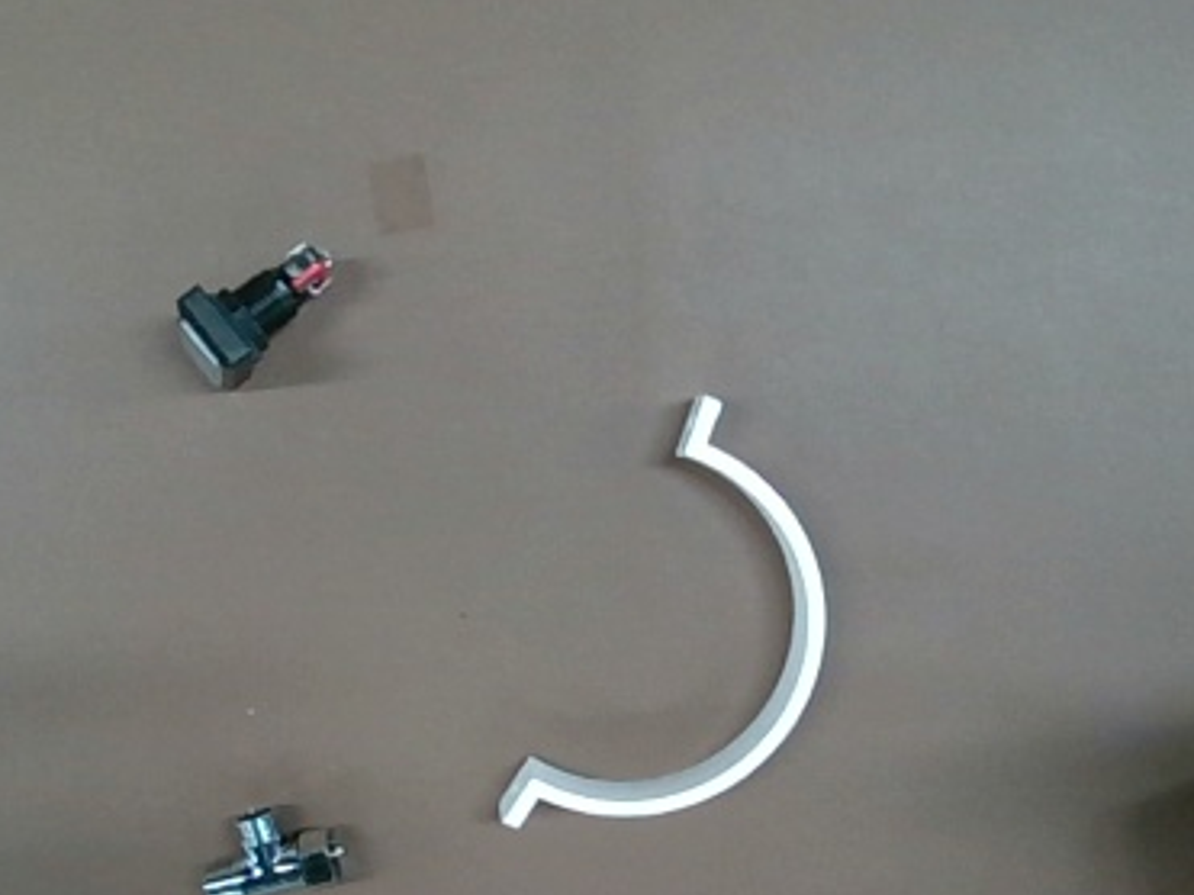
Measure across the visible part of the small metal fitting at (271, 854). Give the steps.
True size ≈ 3.8 cm
Edge pixels: (262, 809), (279, 894)
Apparent size = √((279 − 262)² + (894 − 809)²) = 87 px
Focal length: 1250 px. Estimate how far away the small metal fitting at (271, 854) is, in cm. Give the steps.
Distance = focal length × true size ÷ apparent size = 1250 × 3.8 ÷ 87 = 54.6 cm
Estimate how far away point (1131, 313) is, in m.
0.506
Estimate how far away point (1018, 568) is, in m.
0.522
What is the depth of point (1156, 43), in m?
0.492
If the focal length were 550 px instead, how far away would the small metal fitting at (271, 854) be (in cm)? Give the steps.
Distance = focal length × true size ÷ apparent size = 550 × 3.8 ÷ 87 = 24.0 cm
